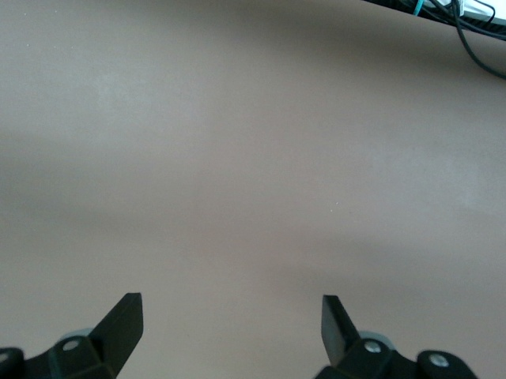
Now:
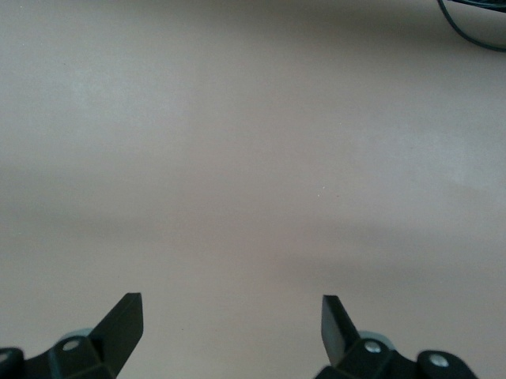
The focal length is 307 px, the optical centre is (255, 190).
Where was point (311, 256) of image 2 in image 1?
[320, 269]
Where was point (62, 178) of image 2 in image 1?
[81, 178]
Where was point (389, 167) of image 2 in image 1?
[402, 187]
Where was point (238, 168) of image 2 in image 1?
[254, 179]
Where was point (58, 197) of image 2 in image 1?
[75, 196]
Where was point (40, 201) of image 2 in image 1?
[57, 200]
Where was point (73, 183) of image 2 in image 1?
[91, 184]
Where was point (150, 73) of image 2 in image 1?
[175, 81]
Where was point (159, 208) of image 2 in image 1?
[174, 213]
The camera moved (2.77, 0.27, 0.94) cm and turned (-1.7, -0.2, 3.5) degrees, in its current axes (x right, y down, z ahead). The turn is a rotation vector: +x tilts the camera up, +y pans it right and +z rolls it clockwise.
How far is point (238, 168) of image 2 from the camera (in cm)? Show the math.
In image 1: (254, 179)
Lens distortion: small
With the camera's turn undone = (254, 179) rotated by (1.7, 0.2, -3.5) degrees = (254, 170)
Parallax in x = 254 - 238 = 16 px
Pixels from centre = 254 - 255 = -1 px
Depth = (focal length × move right - pixels from centre × move ahead) / parallax = (307 × 2.77 - (-1) × 0.94) / 16 = (850.39 - (-0.94)) / 16 = 851.33 / 16 = 53.2 cm
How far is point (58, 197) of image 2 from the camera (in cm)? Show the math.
In image 1: (75, 196)
Lens distortion: small
With the camera's turn undone = (75, 196) rotated by (1.7, 0.2, -3.5) degrees = (77, 198)
Parallax in x = 77 - 58 = 19 px
Pixels from centre = 77 - 255 = -178 px
Depth = (focal length × move right - pixels from centre × move ahead) / parallax = (307 × 2.77 - (-178) × 0.94) / 19 = (850.39 - (-167.32)) / 19 = 1017.71 / 19 = 53.6 cm
